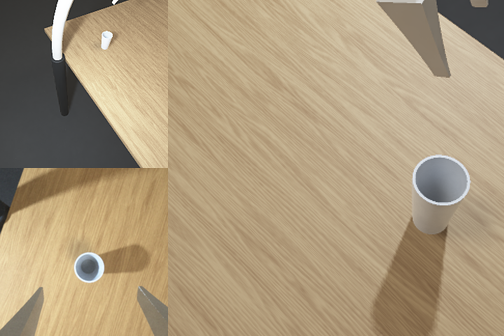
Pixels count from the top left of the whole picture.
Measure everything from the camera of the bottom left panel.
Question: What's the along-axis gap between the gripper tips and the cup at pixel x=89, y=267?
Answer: roughly 30.3 centimeters

